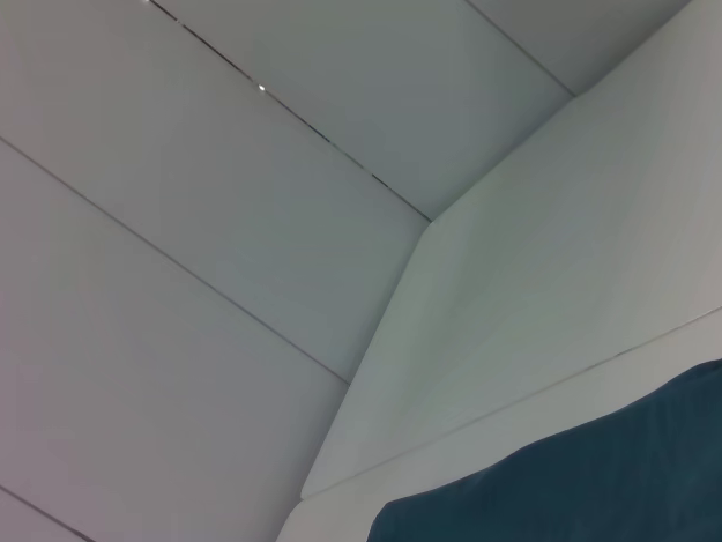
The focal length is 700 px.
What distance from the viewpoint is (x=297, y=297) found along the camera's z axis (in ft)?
3.763

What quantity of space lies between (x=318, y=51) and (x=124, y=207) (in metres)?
0.398

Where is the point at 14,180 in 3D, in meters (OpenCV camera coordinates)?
(-0.492, -0.128, 1.011)

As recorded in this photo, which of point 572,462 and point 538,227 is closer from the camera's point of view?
point 572,462

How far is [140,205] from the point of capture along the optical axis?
3.556 ft

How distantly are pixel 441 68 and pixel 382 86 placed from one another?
10.8 centimetres

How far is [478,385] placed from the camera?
2.289ft

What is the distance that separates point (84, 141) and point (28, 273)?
22.9 cm

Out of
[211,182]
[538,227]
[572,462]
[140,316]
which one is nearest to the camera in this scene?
[572,462]

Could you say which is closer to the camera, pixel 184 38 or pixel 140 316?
pixel 140 316

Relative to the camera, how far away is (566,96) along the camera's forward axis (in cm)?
105.8

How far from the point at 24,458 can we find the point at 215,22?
28.85 inches

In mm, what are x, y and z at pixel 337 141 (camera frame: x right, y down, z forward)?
(-42, -235, 1271)

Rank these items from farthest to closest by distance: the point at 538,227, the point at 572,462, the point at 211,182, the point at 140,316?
the point at 211,182
the point at 140,316
the point at 538,227
the point at 572,462

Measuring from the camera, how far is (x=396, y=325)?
1.106m

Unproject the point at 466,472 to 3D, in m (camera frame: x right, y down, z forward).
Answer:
(0.091, 0.174, 0.606)

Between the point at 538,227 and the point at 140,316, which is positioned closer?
the point at 538,227

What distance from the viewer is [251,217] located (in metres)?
1.164

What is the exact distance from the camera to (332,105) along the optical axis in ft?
3.994

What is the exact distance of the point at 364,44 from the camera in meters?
1.109

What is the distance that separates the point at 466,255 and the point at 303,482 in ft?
1.341

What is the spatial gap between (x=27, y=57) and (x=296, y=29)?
41.0 centimetres

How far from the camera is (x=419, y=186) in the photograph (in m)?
1.282
